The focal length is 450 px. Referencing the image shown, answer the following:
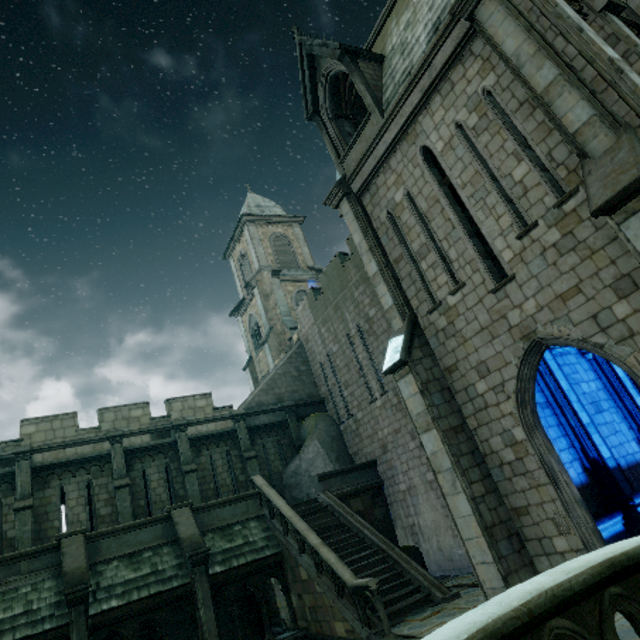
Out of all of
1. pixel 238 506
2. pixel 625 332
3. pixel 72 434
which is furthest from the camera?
pixel 72 434

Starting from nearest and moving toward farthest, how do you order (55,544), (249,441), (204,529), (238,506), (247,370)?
(55,544)
(204,529)
(238,506)
(249,441)
(247,370)

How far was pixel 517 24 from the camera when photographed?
9800 millimetres

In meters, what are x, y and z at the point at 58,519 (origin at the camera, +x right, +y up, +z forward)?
(-10.21, -7.75, 16.99)

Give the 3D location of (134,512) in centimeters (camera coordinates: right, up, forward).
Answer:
(-771, -794, 1829)

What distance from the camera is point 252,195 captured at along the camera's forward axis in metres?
40.1

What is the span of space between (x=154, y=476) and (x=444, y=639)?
19021 millimetres

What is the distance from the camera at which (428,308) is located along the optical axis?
13181 mm

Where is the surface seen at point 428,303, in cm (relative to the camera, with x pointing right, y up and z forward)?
(303, 49, 1314)

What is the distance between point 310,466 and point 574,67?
1803 cm

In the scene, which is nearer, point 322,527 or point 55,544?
point 55,544

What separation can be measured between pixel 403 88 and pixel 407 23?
3.60 meters

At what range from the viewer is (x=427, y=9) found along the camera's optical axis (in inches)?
528

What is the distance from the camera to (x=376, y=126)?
1419 centimetres

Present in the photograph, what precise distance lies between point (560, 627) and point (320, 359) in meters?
21.9

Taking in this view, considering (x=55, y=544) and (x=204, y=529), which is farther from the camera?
(x=204, y=529)

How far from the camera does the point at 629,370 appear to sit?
356 inches

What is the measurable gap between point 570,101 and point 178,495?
19.2m

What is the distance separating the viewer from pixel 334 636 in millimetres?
13299

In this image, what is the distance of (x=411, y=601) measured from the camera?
13.3 metres

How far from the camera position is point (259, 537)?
1625 centimetres

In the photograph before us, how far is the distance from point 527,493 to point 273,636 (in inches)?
378

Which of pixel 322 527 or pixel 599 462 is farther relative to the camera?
pixel 322 527
